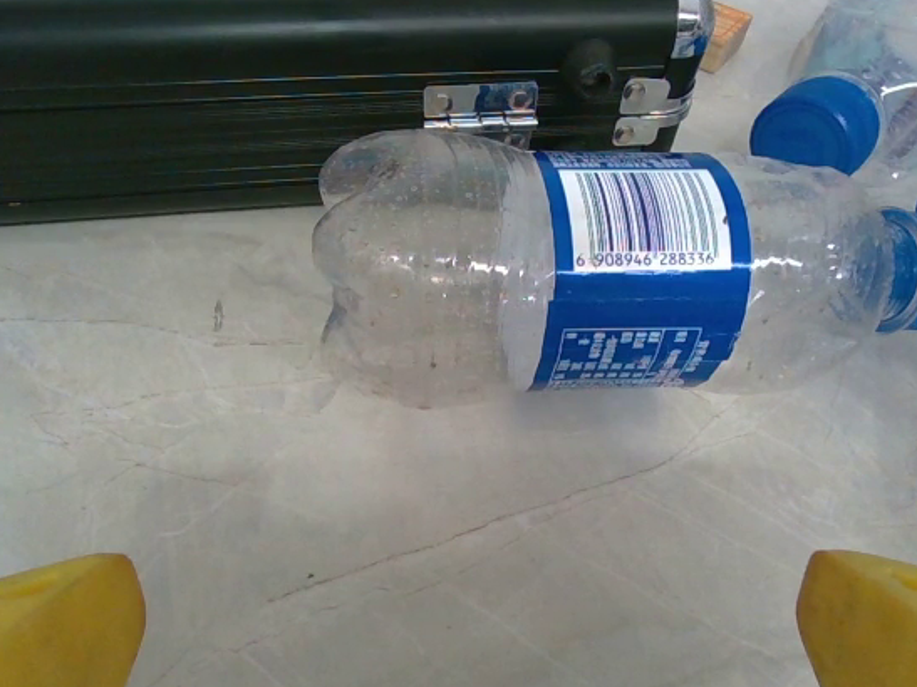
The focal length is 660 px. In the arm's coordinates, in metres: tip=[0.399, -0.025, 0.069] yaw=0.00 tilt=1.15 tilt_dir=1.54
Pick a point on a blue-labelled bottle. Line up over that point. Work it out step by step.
Blue-labelled bottle: pixel (490, 265)
Spot straight below the gripper: (453, 677)
Error right in the image ≈ 0.005 m
Error up in the image ≈ 0.061 m
Image right, in the arm's axes = (cos(yaw), sin(yaw)) = (cos(0.00), sin(0.00)) = (1.000, 0.000)
Image up, in the arm's axes = (-sin(yaw), cos(yaw)) = (0.000, 1.000)
Move = error right · image right + error up · image up = 0.005 · (1.000, 0.000) + 0.061 · (0.000, 1.000) = (0.005, 0.061) m
New position = tip + move = (0.399, -0.025) + (0.005, 0.061) = (0.404, 0.036) m
Distance to move = √(0.005² + 0.061²) = 0.061 m
Lined up to begin with (within 0.02 m)? 0.061 ≥ 0.02, so no
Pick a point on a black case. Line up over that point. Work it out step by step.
Black case: pixel (124, 76)
Spot straight below the gripper: (453, 677)
Error right in the image ≈ -0.083 m
Error up in the image ≈ 0.119 m
Image right, in the arm's axes = (cos(yaw), sin(yaw)) = (cos(0.00), sin(0.00)) = (1.000, 0.000)
Image up, in the arm's axes = (-sin(yaw), cos(yaw)) = (0.000, 1.000)
Move = error right · image right + error up · image up = -0.083 · (1.000, 0.000) + 0.119 · (0.000, 1.000) = (-0.083, 0.119) m
New position = tip + move = (0.399, -0.025) + (-0.083, 0.119) = (0.316, 0.094) m
Distance to move = √((-0.083)² + 0.119²) = 0.145 m
Lined up to begin with (within 0.02 m)? 0.145 ≥ 0.02, so no
